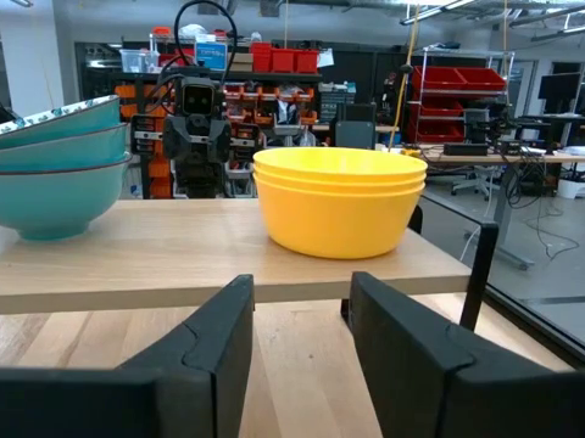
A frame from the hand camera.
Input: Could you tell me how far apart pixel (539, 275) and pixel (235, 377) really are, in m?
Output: approx 3.009 m
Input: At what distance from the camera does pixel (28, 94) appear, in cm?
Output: About 439.6 cm from the camera.
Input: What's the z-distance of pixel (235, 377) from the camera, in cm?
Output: I'd say 7.4 cm.
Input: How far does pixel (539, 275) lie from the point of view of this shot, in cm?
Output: Roughly 261.4 cm from the viewpoint.
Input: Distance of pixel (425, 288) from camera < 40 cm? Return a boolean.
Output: True
